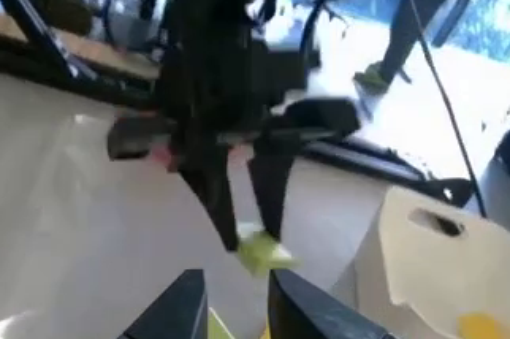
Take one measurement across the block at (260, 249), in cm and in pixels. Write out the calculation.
True size ≈ 2.8 cm
Edges: (244, 266), (273, 237)
Size in the image = sqrt((273 - 244)^2 + (266 - 237)^2) = 41 px
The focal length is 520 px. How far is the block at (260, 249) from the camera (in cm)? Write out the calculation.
Depth = focal length * true size / size in the image = 520 * 2.8 / 41 = 35.5 cm
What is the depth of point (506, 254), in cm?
48.8
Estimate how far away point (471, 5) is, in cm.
414.1
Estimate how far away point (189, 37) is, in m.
0.348
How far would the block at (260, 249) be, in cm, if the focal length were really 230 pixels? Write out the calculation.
Depth = focal length * true size / size in the image = 230 * 2.8 / 41 = 15.7 cm
